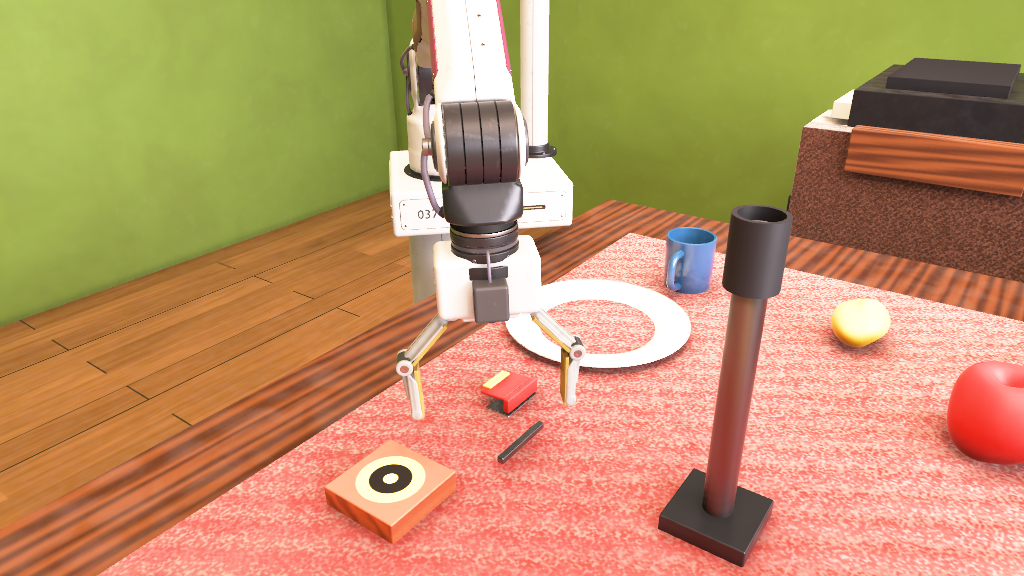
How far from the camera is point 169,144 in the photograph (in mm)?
2962

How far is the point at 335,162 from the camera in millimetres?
3714

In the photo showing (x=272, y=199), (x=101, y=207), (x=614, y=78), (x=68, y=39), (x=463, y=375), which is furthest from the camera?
(x=272, y=199)

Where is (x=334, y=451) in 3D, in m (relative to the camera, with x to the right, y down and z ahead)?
(-0.190, 0.175, 0.753)

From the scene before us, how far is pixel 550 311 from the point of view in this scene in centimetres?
104.0

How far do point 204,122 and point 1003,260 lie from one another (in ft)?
9.650

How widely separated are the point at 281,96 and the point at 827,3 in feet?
7.803

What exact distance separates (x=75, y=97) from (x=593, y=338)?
252.9 cm

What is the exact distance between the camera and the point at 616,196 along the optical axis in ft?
10.890

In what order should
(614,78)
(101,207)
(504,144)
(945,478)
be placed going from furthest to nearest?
(614,78) → (101,207) → (945,478) → (504,144)

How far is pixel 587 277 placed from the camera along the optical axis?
1.147 metres

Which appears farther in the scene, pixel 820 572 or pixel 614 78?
pixel 614 78

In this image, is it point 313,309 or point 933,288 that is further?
point 313,309

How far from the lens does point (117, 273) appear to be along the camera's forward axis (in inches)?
114.87

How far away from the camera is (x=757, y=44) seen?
8.890ft

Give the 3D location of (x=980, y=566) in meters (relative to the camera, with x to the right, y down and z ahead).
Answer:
(0.403, 0.239, 0.605)

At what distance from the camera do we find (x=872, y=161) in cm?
128.8

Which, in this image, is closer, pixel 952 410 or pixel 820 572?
pixel 820 572

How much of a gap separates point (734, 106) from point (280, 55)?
206.2 cm

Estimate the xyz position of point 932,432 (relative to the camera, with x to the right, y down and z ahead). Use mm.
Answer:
(462, 159, 772)

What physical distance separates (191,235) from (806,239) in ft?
8.878

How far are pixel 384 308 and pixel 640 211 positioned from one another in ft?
4.882

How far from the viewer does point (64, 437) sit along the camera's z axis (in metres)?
2.007
